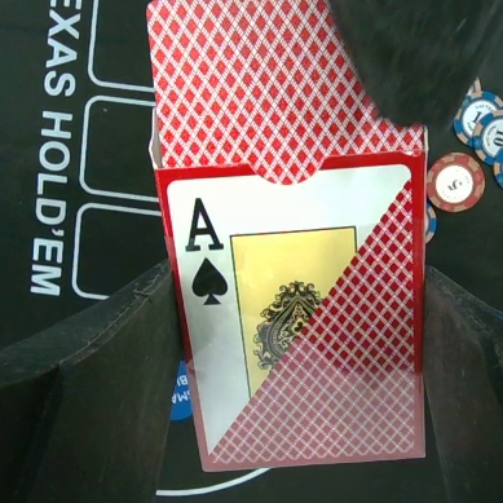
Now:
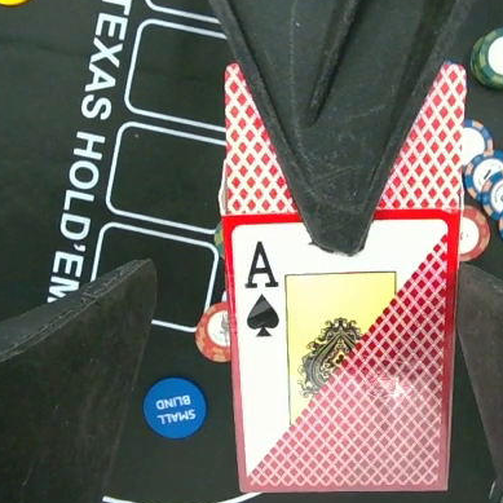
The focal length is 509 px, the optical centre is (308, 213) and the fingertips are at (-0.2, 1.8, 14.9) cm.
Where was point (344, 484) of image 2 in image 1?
[314, 457]
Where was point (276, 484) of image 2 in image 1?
[240, 461]
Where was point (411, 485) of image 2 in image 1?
[386, 454]
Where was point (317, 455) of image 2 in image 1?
[282, 429]
